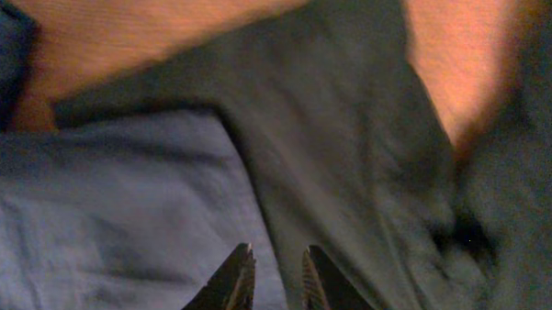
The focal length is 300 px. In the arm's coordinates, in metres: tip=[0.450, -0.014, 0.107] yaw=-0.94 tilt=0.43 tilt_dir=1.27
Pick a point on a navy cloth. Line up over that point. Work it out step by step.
Navy cloth: pixel (9, 25)
Spot straight below the gripper: (322, 186)
Error right in the picture ≈ -0.282 m
Error up in the picture ≈ 0.129 m
Picture right, in the arm's axes = (cos(yaw), sin(yaw)) = (cos(-0.94), sin(-0.94)) = (0.590, -0.808)
Picture up, in the arm's axes = (-sin(yaw), cos(yaw)) = (0.808, 0.590)
Move = error right × picture right + error up × picture up = -0.282 × (0.590, -0.808) + 0.129 × (0.808, 0.590) = (-0.062, 0.304) m
New position = tip + move = (0.450, -0.014) + (-0.062, 0.304) = (0.388, 0.290) m
Length of the move = √((-0.062)² + 0.304²) = 0.310 m
Lined up before moving (within 0.02 m)? 0.310 ≥ 0.02, so no
